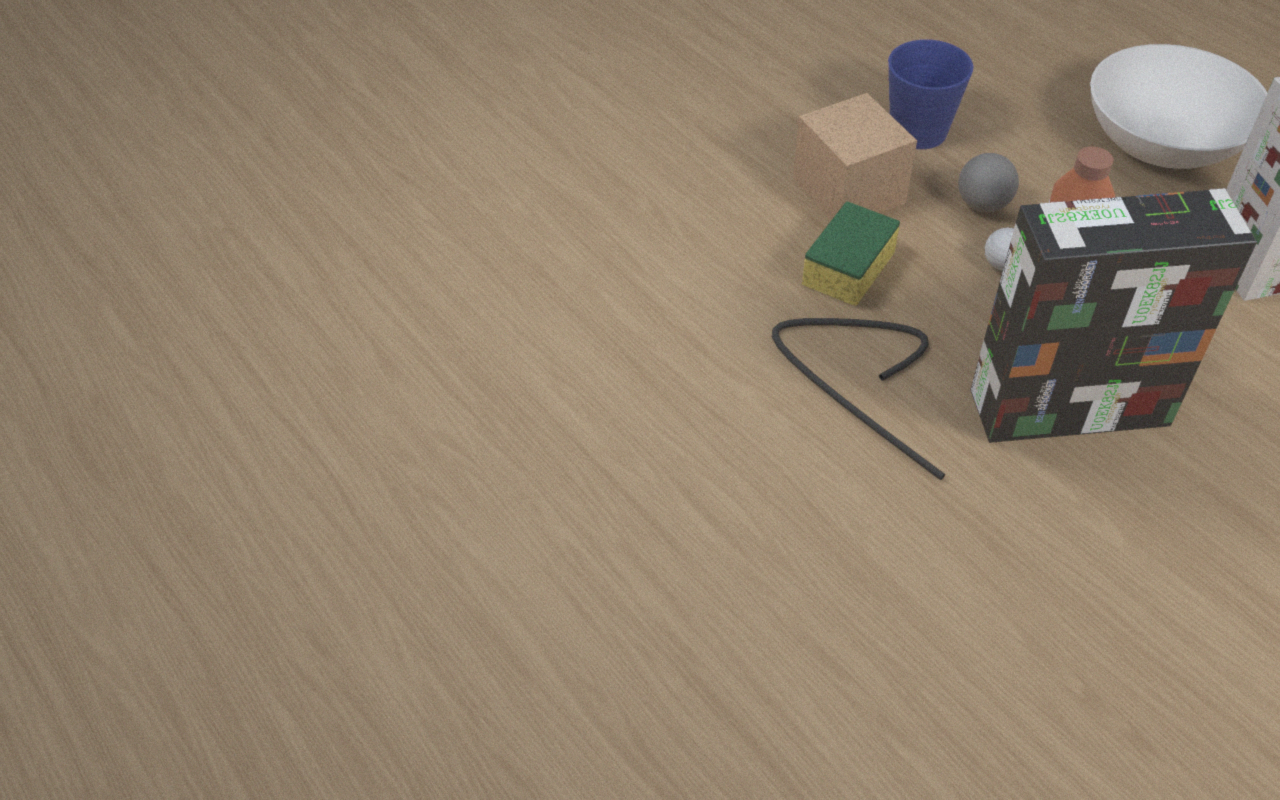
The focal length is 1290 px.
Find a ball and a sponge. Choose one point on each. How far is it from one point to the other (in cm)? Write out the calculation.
Ball: at (988, 182), depth ≈ 122.2 cm
Sponge: at (850, 253), depth ≈ 117.1 cm
Difference across the image ≈ 15.7 cm
Depth difference = 122.2 − 117.1 = 5.1 cm
Total distance = √(difference across the image² + depth difference²) = √(15.7² + 5.1²) = 16.5 cm
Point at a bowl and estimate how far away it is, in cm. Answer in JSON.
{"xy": [1175, 104], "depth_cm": 135.2}
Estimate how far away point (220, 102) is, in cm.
139.9
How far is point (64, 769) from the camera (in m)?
0.904
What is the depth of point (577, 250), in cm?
123.8
